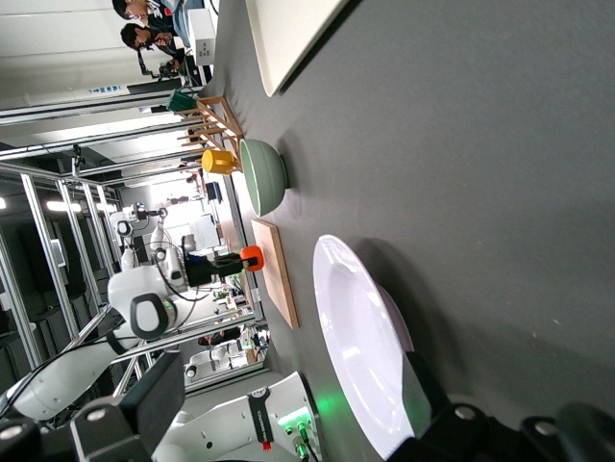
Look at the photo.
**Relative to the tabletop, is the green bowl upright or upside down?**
Upright

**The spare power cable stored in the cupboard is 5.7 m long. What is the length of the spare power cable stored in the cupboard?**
5.7 m

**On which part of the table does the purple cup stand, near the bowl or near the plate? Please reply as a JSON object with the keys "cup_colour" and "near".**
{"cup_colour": "yellow, not purple", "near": "bowl"}

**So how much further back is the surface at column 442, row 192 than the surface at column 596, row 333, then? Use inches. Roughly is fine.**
3 inches

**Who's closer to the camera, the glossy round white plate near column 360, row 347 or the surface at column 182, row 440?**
the glossy round white plate near column 360, row 347

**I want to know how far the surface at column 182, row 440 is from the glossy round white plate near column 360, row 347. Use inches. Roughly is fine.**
25 inches

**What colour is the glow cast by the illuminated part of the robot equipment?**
Green

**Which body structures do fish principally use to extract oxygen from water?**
Fish principally use their gills to extract oxygen from water.

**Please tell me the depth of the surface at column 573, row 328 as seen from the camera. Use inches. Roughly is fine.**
6 inches

